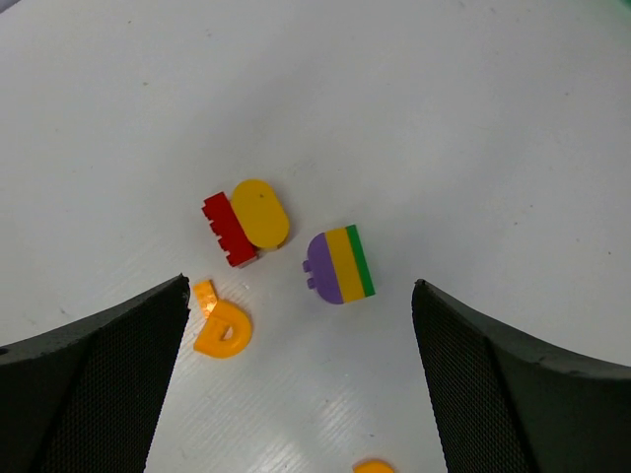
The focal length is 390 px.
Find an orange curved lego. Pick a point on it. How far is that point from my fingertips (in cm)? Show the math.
Where the fingertips would meet: pixel (298, 284), depth ≈ 14.9 cm
Orange curved lego: pixel (257, 207), depth ≈ 33.4 cm
Ahead = object depth − fingertip depth = 33.4 − 14.9 = 18.5 cm
Right of the fingertips ≈ -4.3 cm
Down from the fingertips ≈ -4.5 cm
Total distance = √(ahead² + right² + down²) = √(18.5² + (-4.3)² + (-4.5)²) = 19.5 cm
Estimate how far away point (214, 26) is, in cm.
39.1
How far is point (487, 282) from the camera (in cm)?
37.6
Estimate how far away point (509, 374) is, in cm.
7.3
